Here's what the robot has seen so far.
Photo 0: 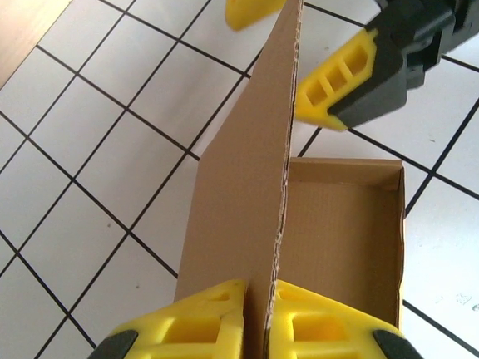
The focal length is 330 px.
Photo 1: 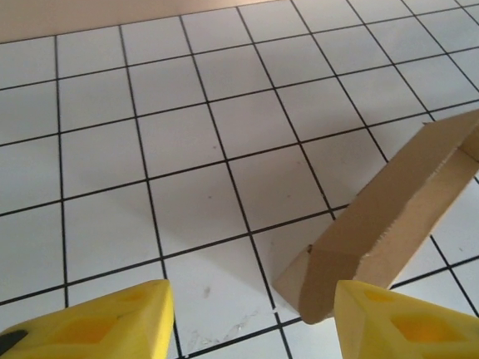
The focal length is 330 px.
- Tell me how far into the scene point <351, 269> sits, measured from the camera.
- 19 cm.
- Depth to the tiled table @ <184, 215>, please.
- 38 cm.
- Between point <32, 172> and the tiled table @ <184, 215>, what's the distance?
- 20 cm.
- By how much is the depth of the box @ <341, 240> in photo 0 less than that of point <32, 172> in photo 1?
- 14 cm.
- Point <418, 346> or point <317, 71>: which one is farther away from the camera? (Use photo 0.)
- Point <418, 346>.
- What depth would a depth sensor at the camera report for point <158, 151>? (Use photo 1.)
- 42 cm.
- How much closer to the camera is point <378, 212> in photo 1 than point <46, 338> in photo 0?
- 12 cm.
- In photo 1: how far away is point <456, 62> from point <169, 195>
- 49 cm.
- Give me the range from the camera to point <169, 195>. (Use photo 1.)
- 39 cm.
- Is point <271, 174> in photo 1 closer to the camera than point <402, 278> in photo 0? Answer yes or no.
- No.
